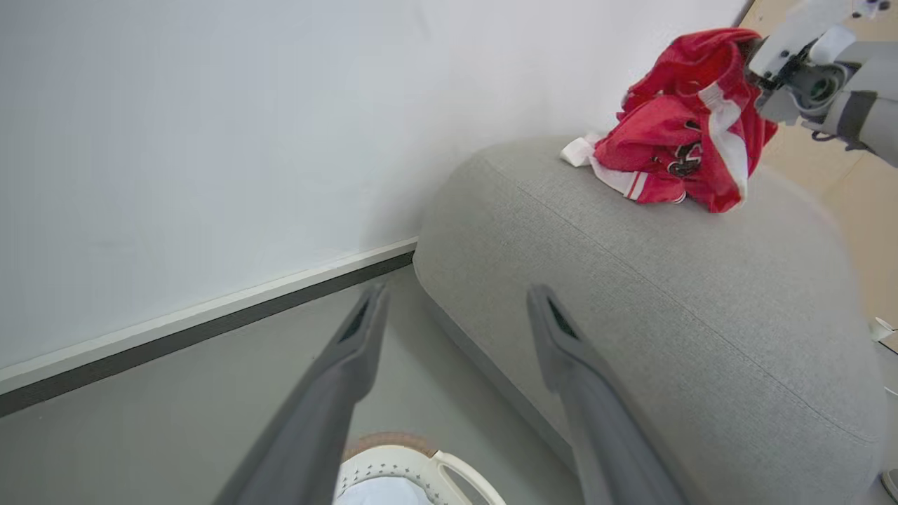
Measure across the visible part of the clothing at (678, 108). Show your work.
Actual size ≈ 15.6 cm
Opposite edges: (631, 87), (763, 147)
Size in pixels = sqrt((763 - 631)^2 + (147 - 87)^2) = 145 px
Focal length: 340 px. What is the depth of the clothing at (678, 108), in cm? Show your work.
Depth = focal length * actual size / size in pixels = 340 * 15.6 / 145 = 36.6 cm
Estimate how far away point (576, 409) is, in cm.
7.2
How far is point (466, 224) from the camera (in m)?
0.458
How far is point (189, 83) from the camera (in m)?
0.307
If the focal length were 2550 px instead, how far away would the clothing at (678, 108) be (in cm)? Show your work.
Depth = focal length * actual size / size in pixels = 2550 * 15.6 / 145 = 274.3 cm
